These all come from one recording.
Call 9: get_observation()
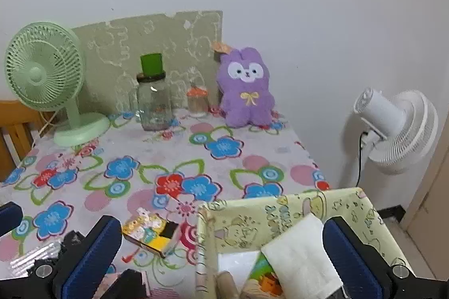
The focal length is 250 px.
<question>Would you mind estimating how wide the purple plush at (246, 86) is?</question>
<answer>I'd put it at 121 mm.</answer>
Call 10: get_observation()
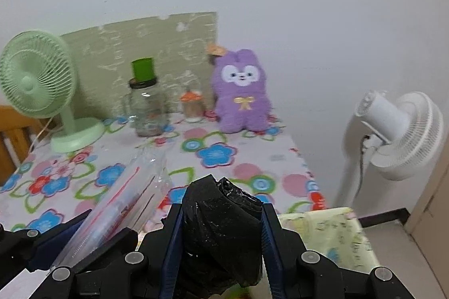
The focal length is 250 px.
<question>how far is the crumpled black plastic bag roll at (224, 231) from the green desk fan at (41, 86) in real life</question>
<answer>Approximately 527 mm.</answer>
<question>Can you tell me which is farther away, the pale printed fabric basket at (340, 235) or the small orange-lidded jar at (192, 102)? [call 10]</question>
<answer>The small orange-lidded jar is further.</answer>
